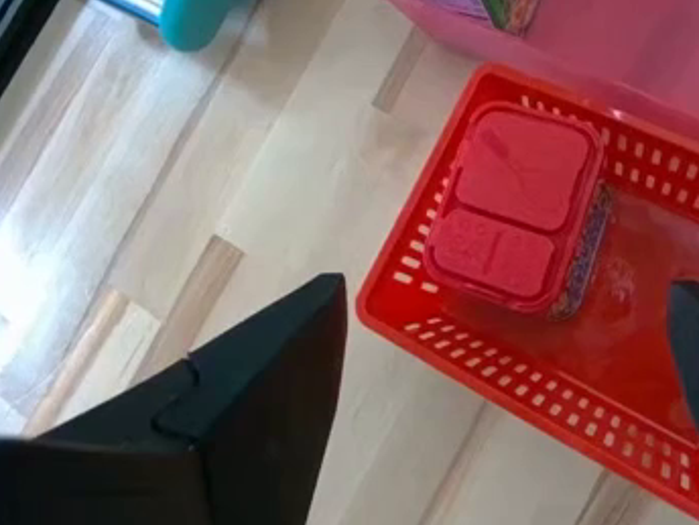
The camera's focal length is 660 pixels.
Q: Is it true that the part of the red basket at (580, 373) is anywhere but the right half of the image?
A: no
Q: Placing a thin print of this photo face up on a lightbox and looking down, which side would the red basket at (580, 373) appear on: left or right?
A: right
